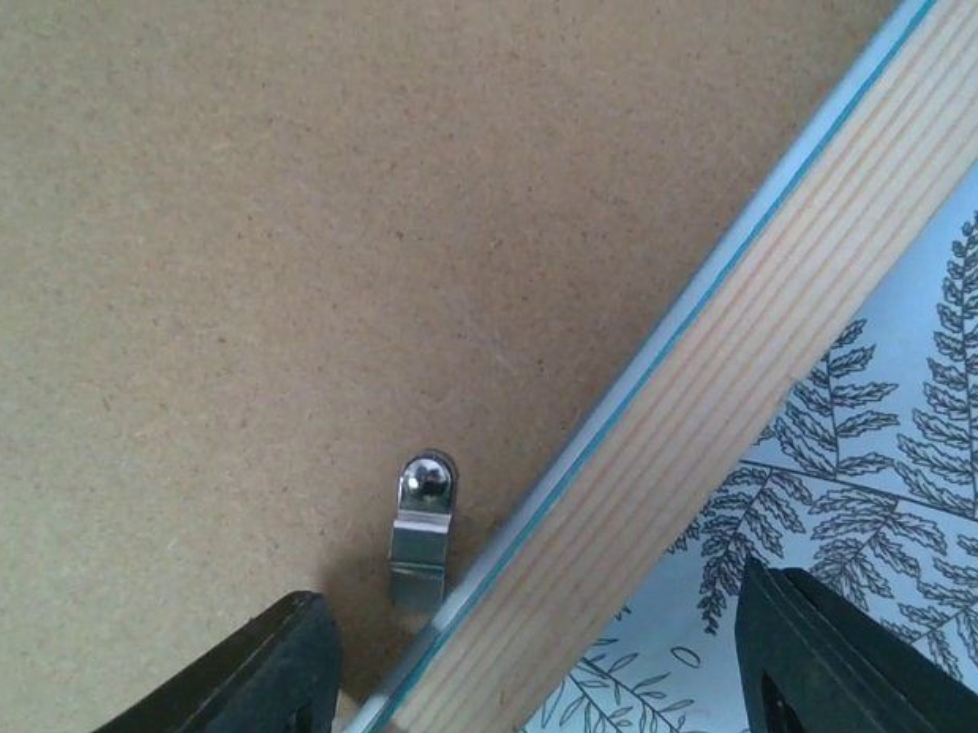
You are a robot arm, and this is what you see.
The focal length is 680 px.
1. Report the distance the metal clip at (425, 490) lies ahead of the fingertips along the gripper's heading. Answer in centimeters. Format: JSON
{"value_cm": 1.2}
2. Should the arm shift up or down, in the image from its camera, to be aimed at the metal clip at (425, 490)? Format: JSON
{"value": "up"}
3. Does reaching the metal clip at (425, 490) mean moving the hand left or right? Format: JSON
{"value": "left"}
